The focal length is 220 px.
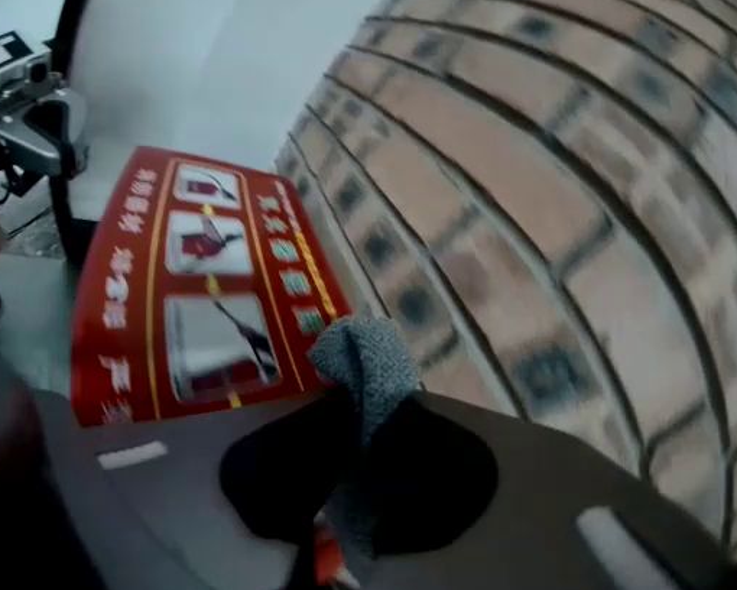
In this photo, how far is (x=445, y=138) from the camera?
5.65 inches

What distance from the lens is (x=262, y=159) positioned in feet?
1.20

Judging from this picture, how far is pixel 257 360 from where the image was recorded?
0.411 ft

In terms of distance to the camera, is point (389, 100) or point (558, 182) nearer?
point (558, 182)

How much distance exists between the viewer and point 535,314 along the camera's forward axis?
11.4 centimetres

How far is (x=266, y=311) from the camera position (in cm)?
14.8

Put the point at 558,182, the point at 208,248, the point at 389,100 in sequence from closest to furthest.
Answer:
the point at 558,182 → the point at 208,248 → the point at 389,100

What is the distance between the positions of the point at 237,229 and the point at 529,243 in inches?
8.91

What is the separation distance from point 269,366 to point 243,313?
0.133ft

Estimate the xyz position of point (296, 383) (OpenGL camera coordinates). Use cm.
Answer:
(-4.5, -5.7, -13.1)

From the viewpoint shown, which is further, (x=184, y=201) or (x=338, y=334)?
(x=184, y=201)

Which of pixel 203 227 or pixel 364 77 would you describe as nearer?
pixel 203 227

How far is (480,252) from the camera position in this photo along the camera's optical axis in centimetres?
13.6

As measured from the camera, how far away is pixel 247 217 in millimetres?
187

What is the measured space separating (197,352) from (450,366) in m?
0.17

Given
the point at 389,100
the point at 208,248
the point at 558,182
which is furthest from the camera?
the point at 389,100

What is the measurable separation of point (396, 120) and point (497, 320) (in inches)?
7.83

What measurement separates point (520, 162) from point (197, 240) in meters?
0.24

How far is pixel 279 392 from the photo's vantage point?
12.2cm

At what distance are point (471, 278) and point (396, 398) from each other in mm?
98

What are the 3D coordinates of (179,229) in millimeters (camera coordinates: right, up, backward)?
(-149, 49, -136)

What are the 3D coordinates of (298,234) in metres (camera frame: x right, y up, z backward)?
(-0.073, 0.061, -0.214)

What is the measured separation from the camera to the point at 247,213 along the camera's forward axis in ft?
0.62
